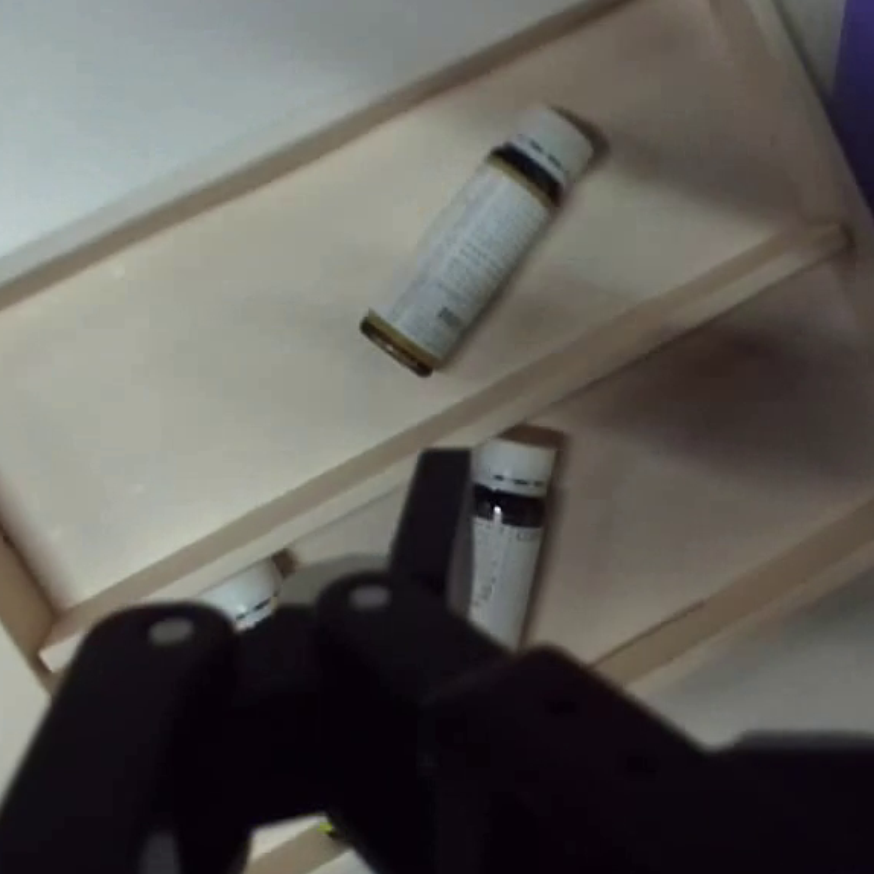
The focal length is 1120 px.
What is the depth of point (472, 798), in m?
0.094
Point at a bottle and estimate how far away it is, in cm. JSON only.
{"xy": [512, 462], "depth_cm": 31.5}
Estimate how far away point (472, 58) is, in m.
0.296
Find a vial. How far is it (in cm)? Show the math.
Pixel: (484, 230)
Edge pixels: (390, 356), (569, 119)
Size in pixels = sqrt((569 - 390)^2 + (356 - 119)^2) = 297 px
Physical size ≈ 7.9 cm
Distance = focal length * physical size / size in pixels = 1120 * 7.9 / 297 = 29.8 cm
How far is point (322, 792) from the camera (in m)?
0.116
